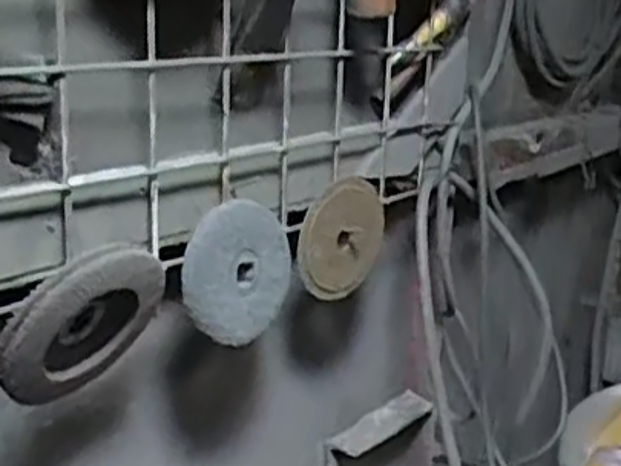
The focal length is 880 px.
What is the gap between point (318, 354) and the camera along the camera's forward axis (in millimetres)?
708

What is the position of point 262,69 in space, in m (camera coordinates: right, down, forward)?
(-0.029, -0.099, 0.533)

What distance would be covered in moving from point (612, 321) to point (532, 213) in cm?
27.4

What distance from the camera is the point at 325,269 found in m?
0.609

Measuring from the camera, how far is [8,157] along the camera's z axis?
0.429m

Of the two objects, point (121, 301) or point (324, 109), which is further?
point (324, 109)

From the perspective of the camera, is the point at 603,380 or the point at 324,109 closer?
the point at 324,109

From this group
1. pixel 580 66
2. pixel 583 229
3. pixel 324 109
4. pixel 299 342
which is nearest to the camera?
pixel 324 109

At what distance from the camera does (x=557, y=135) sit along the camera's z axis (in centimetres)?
96.7

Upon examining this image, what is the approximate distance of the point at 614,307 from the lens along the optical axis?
1253 millimetres

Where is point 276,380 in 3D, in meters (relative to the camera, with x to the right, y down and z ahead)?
(-0.026, 0.114, 0.679)

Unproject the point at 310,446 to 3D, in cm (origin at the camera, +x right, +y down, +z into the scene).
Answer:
(0.0, 18.0, 74.0)

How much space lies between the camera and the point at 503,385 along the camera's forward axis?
111.4 centimetres

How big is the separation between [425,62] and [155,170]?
10.31 inches

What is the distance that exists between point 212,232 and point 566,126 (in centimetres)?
61.3

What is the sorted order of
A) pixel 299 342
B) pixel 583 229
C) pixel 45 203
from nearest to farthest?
pixel 45 203 < pixel 299 342 < pixel 583 229

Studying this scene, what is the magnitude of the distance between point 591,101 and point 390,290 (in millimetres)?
446

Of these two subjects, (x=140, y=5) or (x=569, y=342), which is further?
(x=569, y=342)

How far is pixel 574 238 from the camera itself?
1.180 meters

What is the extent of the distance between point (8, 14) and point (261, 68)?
6.19 inches

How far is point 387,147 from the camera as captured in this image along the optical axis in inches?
25.38

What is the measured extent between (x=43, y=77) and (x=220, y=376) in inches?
10.56

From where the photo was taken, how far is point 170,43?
53.1 cm
